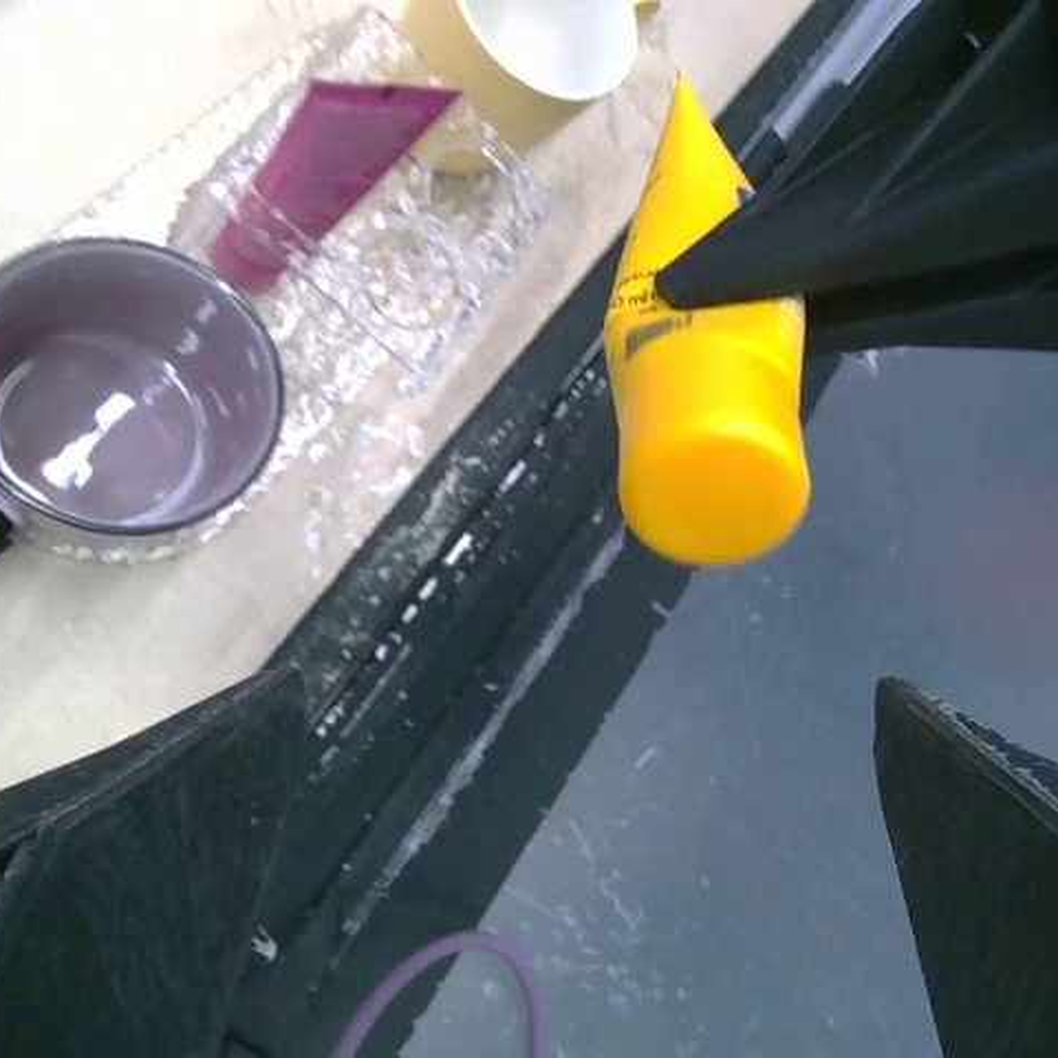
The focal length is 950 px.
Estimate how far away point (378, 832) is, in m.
0.39
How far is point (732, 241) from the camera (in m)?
0.17
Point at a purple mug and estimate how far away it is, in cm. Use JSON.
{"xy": [111, 353], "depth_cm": 34.3}
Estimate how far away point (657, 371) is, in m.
0.15
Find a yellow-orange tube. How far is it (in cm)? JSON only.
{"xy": [702, 364], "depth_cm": 14.6}
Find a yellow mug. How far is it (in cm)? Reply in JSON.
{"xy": [534, 56], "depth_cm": 37.7}
